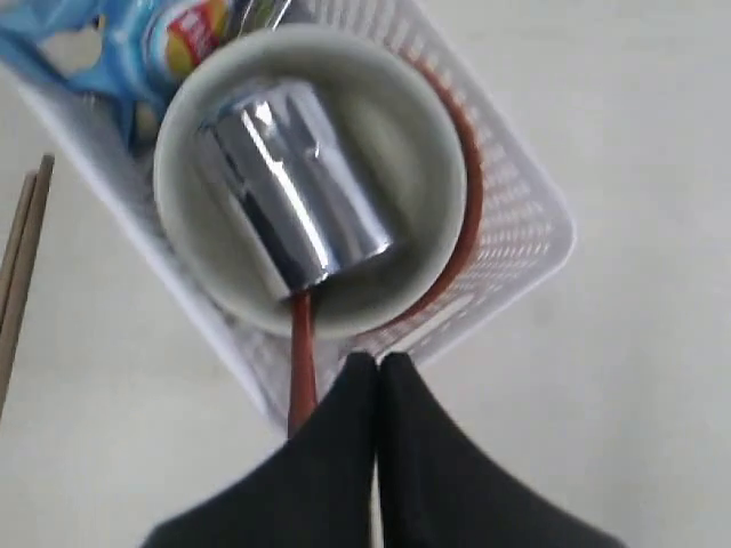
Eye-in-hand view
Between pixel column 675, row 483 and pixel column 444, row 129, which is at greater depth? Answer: Of the two, pixel column 675, row 483 and pixel column 444, row 129, the farther is pixel column 675, row 483.
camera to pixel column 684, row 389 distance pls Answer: Pixel column 684, row 389 sits 12.8 inches from the camera.
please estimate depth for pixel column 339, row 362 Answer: Seen from the camera, pixel column 339, row 362 lies at a depth of 11.9 inches.
